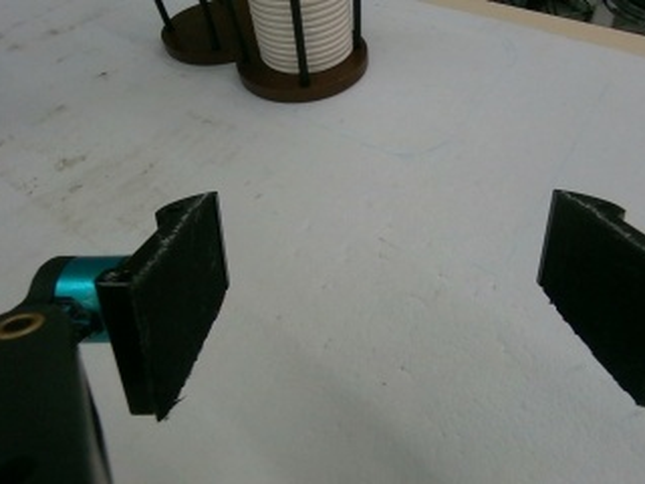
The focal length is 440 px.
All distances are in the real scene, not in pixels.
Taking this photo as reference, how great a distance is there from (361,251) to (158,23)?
1.163 feet

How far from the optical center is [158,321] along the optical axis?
3.09 inches

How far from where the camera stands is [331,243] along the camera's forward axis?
0.812 feet

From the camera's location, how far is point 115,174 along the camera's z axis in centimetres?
30.5

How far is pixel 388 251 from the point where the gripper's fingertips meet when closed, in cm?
13.0

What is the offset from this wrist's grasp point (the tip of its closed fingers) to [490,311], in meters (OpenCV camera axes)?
(0.067, 0.028, 0.099)

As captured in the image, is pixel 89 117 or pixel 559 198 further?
pixel 89 117

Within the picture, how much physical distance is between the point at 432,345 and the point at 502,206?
0.099m

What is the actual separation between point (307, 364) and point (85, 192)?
7.73 inches

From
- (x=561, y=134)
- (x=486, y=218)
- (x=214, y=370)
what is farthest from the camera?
(x=561, y=134)

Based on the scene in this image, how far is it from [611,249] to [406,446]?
0.422 feet

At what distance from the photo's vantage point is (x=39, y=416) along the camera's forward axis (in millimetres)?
52

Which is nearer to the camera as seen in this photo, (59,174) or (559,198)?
(559,198)

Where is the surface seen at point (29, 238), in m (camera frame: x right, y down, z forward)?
(-0.179, -0.002, 0.277)

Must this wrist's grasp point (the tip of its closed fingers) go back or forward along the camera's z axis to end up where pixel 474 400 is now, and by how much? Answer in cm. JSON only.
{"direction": "forward", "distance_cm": 7.4}

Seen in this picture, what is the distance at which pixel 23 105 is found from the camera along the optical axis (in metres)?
0.374

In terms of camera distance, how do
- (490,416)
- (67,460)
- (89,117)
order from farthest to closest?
(89,117) → (490,416) → (67,460)

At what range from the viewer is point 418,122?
305mm

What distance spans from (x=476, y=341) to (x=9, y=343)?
184mm

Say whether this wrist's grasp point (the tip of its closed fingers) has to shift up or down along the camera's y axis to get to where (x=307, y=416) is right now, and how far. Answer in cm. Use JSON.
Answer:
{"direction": "down", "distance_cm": 6.9}

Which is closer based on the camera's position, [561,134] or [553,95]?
[561,134]

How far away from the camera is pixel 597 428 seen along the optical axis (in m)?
0.173

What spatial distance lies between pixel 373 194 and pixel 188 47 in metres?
0.236

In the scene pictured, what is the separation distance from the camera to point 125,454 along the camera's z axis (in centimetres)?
19.0

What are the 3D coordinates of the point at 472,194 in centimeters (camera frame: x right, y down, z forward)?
(9.0, -2.8, 25.8)

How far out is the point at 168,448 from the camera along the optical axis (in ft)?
0.622

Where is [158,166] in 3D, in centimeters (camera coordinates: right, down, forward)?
(-11.2, -5.2, 30.5)
